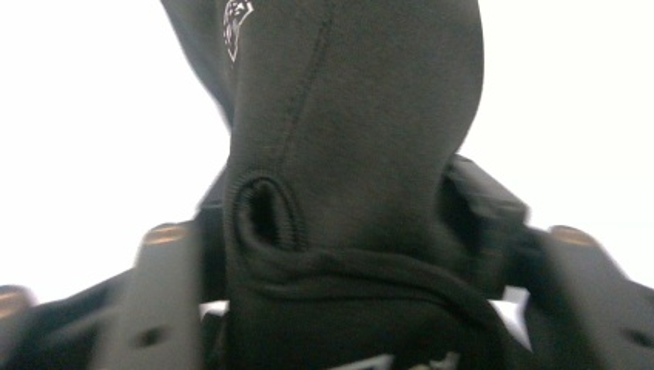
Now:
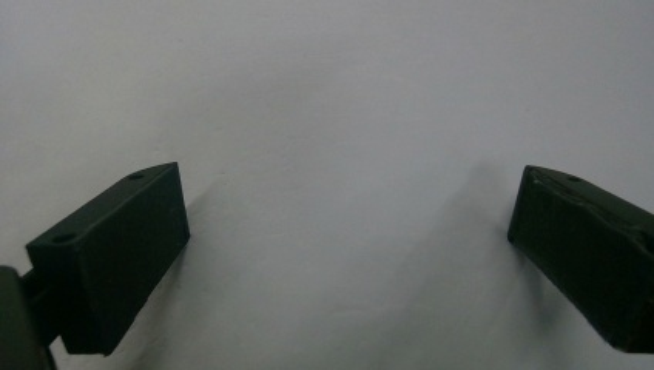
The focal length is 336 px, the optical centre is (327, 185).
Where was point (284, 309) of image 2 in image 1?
out of view
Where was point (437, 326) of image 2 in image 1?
out of view
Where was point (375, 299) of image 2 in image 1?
out of view
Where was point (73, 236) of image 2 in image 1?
on the gripper
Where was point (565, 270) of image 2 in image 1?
on the gripper
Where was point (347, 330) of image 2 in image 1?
out of view
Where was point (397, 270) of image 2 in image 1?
out of view
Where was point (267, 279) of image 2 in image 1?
out of view
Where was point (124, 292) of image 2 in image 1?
on the gripper
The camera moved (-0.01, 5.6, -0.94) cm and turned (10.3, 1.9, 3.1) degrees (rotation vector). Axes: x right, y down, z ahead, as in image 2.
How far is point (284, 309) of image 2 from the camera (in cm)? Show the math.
Same point in image 1: out of view, so can't triangulate
Depth by eye ≈ 8.8 cm
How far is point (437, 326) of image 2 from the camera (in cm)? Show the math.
Same point in image 1: out of view, so can't triangulate
Depth by eye ≈ 8.8 cm
